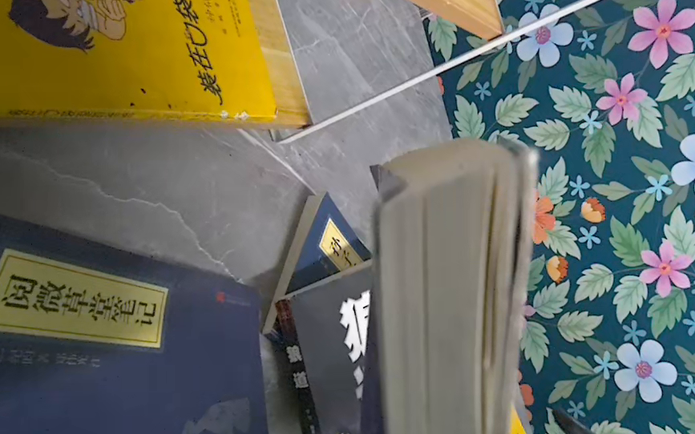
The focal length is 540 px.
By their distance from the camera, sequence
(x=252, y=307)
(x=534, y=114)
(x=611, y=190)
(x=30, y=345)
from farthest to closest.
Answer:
(x=534, y=114)
(x=611, y=190)
(x=252, y=307)
(x=30, y=345)

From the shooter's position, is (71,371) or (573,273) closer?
(71,371)

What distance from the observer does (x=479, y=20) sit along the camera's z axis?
1.010ft

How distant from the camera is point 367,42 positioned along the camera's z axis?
659 millimetres

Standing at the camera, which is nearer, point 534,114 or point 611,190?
point 611,190

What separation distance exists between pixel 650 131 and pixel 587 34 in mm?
169

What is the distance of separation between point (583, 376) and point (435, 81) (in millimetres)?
496

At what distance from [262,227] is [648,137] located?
0.59 m

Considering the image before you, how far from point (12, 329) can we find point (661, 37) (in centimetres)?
79.4

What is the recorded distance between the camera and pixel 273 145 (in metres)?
0.47

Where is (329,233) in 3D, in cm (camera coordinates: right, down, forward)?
(-1.1, 1.3, 47.4)

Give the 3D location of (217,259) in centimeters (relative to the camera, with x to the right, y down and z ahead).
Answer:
(-8.2, 2.6, 38.8)

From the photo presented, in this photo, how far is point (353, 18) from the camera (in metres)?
0.65

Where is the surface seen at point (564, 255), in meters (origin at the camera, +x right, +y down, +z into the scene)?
(0.346, 0.058, 0.804)

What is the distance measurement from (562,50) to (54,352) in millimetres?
755

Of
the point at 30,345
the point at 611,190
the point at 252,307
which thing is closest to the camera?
the point at 30,345

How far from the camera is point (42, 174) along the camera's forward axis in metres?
0.31

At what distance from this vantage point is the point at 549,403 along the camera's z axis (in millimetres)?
835

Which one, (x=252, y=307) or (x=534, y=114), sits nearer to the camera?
(x=252, y=307)

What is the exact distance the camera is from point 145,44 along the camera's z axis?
12.49 inches

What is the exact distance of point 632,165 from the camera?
0.74m

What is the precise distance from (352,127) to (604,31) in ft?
1.48

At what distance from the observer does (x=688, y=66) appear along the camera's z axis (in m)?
0.69
